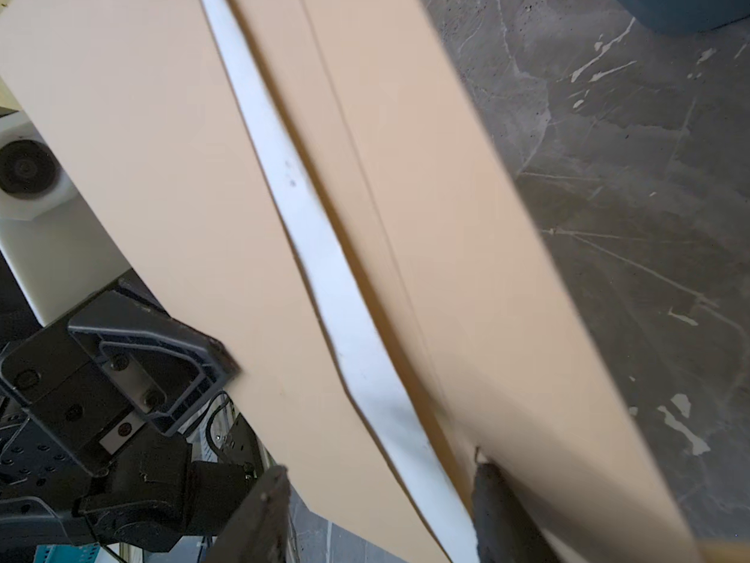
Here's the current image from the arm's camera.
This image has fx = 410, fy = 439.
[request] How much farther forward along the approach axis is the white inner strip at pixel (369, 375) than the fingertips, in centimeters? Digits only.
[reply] 2.0
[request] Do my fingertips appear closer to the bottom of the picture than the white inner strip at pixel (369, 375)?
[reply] yes
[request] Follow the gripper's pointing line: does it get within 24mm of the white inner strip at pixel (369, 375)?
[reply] yes
